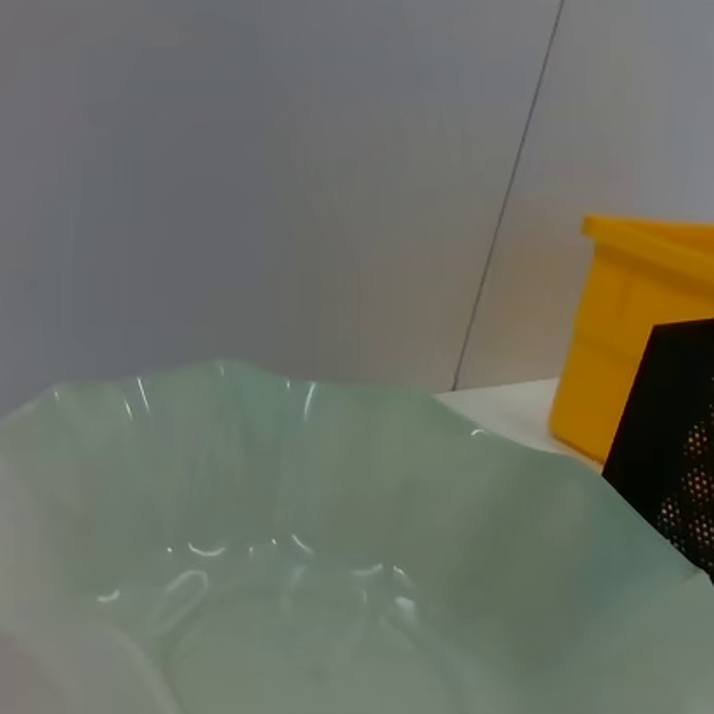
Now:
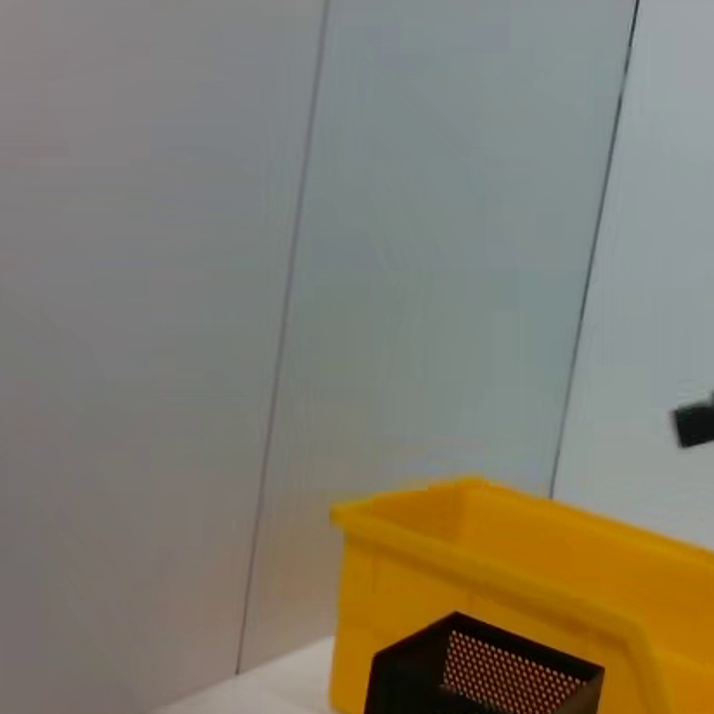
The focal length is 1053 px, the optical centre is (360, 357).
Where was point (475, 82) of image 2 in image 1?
out of view
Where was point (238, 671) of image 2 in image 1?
[454, 387]
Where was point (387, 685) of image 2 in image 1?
[672, 353]
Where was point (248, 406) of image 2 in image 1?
[508, 99]
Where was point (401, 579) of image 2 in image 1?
[656, 298]
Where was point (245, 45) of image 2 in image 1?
out of view
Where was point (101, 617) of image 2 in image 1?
[339, 291]
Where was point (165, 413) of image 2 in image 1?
[427, 83]
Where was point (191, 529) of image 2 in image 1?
[433, 222]
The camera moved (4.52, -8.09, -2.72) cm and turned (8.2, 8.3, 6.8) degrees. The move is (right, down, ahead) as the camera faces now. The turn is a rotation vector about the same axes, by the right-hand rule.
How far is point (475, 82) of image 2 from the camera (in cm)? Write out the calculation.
Match in image 1: out of view, so can't triangulate
Depth ~ 68.5 cm
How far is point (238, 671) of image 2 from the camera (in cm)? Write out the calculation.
Match in image 1: (454, 387)
Lens distortion: small
Without the rotation = (454, 387) rotated by (-8.2, -8.3, -6.8) degrees = (313, 537)
Disparity in y = 537 - 671 = -134 px
Pixels from centre = 537 - 357 = 180 px
Depth = (focal length * move down - pixels from centre * move ahead) / disparity = (1053 * (-8.09) - 180 * (-2.72)) / (-134) = (-8518.77 - (-489.6)) / (-134) = -8029.17 / (-134) = 59.9 cm
